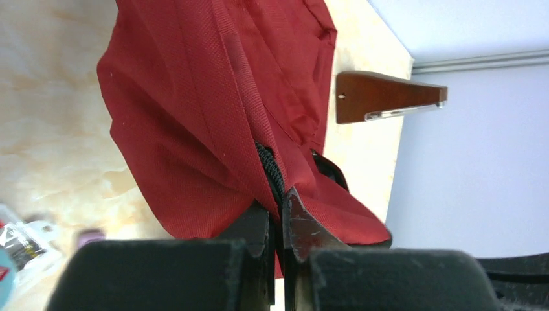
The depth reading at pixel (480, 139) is 0.791 m.
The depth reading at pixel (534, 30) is 0.635 m.
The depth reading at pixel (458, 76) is 0.851 m.
